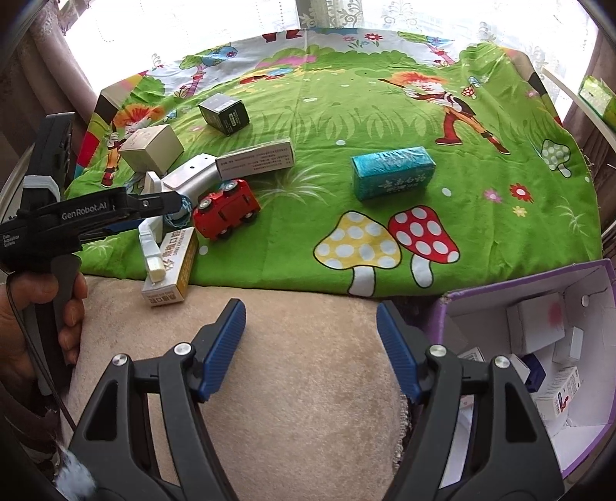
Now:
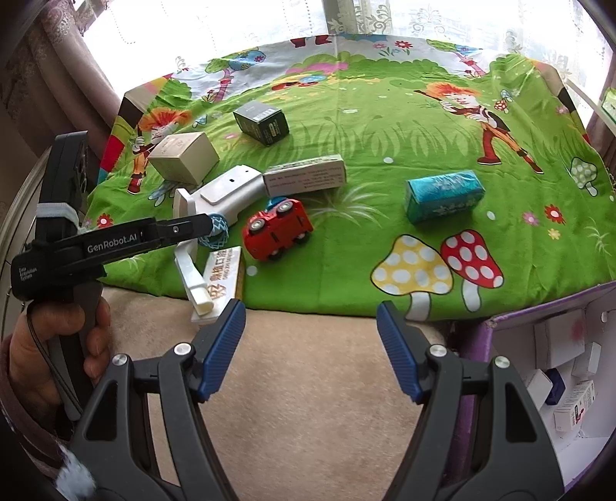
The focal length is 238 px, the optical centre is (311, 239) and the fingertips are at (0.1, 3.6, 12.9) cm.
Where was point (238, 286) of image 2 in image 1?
[186, 261]
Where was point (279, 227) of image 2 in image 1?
[226, 206]
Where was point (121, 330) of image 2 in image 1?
[88, 309]
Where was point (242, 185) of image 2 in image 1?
[201, 171]
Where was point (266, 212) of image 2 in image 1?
[215, 193]
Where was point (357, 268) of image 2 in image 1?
[301, 243]
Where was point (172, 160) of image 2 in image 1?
[139, 152]
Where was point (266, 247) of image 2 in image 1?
[215, 226]
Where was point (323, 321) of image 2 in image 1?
[266, 296]
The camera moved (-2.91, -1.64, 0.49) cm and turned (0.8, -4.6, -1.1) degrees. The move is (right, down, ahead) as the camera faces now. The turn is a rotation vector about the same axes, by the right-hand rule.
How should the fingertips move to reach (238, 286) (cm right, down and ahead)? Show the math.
In image 1: (186, 261)
Lens distortion: too large to triangulate
Estimated depth ≈ 16.3 cm
Right of the camera ≈ -5.3 cm
Down from the camera ≈ 3.4 cm
Offset = (right, down, depth) - fingertips = (-5.3, 3.4, 16.3) - (0.1, 3.6, 12.9) = (-5.4, -0.2, 3.4) cm
Would closing now pinch that exact spot? no
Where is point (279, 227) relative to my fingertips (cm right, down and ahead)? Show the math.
In image 1: (226, 206)
Lens distortion: too large to triangulate
Estimated depth ≈ 18.3 cm
Right of the camera = (x - centre x) * depth / focal length = (279 - 311) * 18.3 / 238 = -2.5 cm
Down from the camera = (y - centre y) * depth / focal length = (227 - 239) * 18.3 / 238 = -0.9 cm
Offset = (right, down, depth) - fingertips = (-2.5, -0.9, 18.3) - (0.1, 3.6, 12.9) = (-2.6, -4.5, 5.4) cm
Would closing now pinch that exact spot? no
